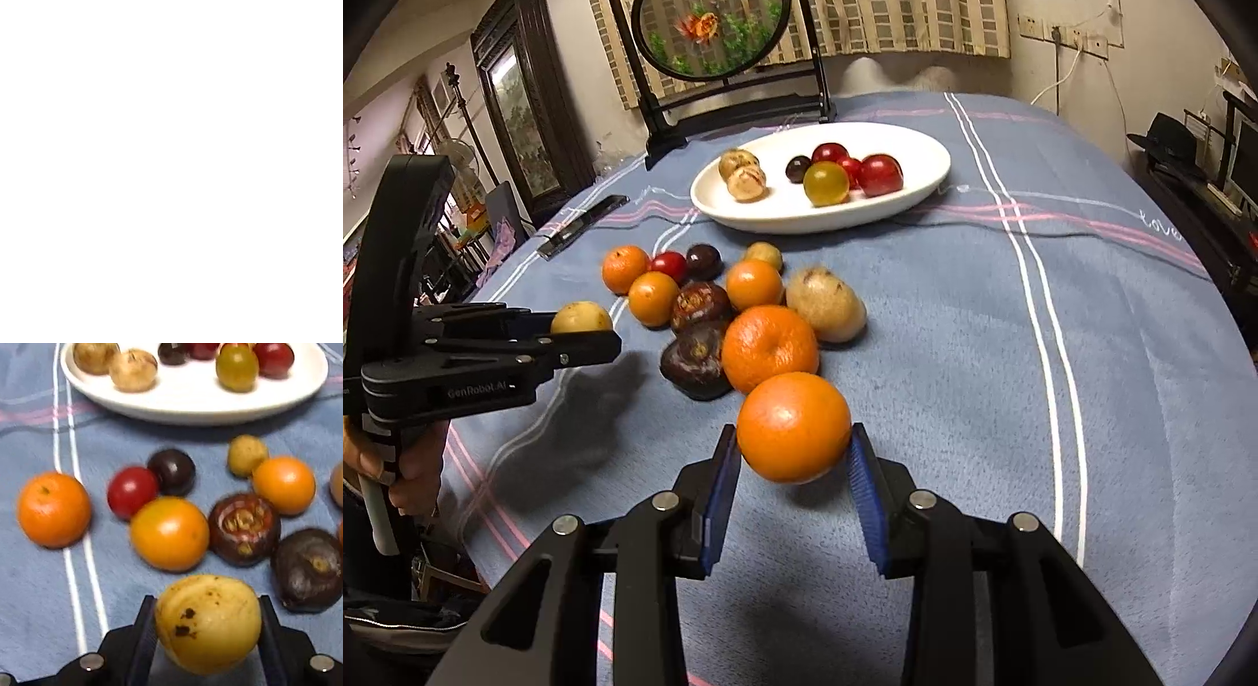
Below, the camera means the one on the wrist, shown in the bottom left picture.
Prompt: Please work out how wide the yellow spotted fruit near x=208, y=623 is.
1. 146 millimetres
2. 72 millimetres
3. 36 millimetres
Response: 3

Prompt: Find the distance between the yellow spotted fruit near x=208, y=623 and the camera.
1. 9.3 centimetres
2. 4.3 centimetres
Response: 1

